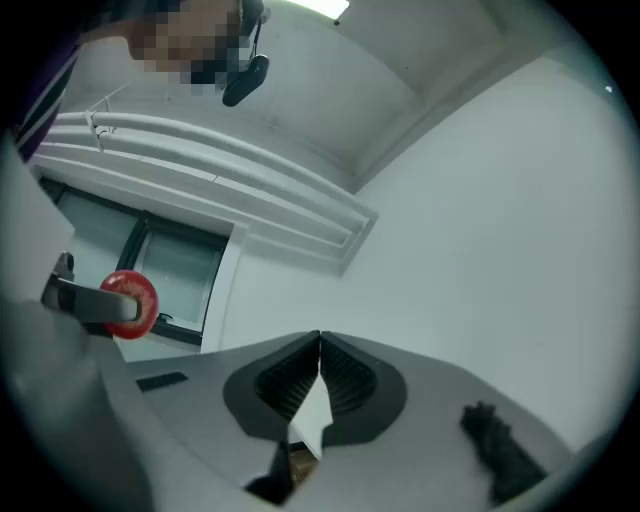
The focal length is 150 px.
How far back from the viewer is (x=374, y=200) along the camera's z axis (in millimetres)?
1323

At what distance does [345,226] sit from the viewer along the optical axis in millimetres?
1383

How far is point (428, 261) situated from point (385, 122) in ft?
5.885

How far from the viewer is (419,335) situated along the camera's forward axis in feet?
2.166

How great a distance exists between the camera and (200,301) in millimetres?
1061

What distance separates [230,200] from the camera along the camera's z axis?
1.097 meters

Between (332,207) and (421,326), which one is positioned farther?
(332,207)

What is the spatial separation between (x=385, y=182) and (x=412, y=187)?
342mm

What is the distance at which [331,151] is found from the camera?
5.914ft

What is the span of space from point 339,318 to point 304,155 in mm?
1862

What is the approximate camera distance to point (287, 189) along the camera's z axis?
103.3cm

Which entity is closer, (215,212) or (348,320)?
(215,212)

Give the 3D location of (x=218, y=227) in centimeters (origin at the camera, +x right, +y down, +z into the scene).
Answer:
(-82.7, -22.5, 107.3)

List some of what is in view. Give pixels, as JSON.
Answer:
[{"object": "apple", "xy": [148, 292]}]

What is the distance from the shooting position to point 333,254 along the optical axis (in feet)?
5.015

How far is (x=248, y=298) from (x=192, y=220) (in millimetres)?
784

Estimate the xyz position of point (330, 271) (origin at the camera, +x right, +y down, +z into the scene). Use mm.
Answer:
(91, 156, 1438)

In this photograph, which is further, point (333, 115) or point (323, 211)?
point (333, 115)
